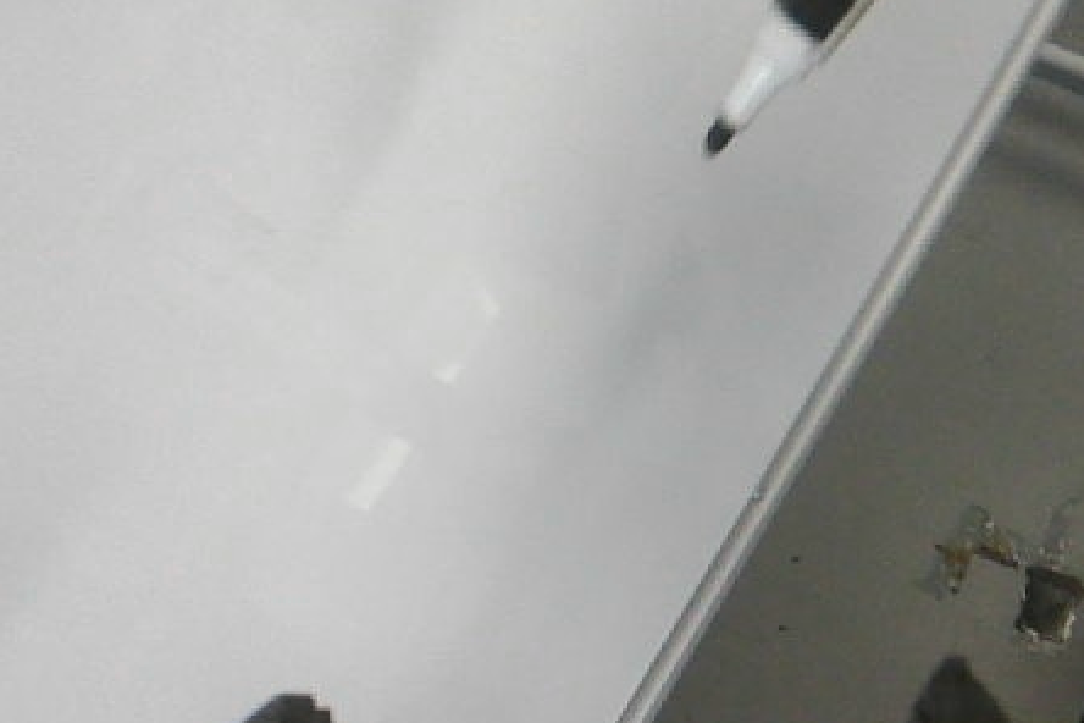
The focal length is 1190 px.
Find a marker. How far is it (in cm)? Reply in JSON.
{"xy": [794, 45], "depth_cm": 22.8}
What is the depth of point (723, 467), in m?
0.469
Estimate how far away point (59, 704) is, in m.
0.318
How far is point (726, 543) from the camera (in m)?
0.487
